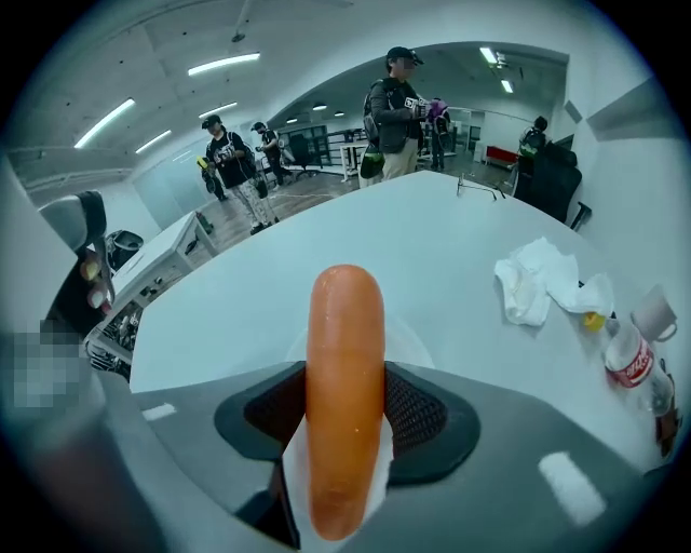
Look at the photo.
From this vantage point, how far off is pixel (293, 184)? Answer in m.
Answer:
3.41 m.
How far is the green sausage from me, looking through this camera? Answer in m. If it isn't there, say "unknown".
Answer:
unknown
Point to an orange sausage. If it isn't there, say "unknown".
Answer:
(342, 389)
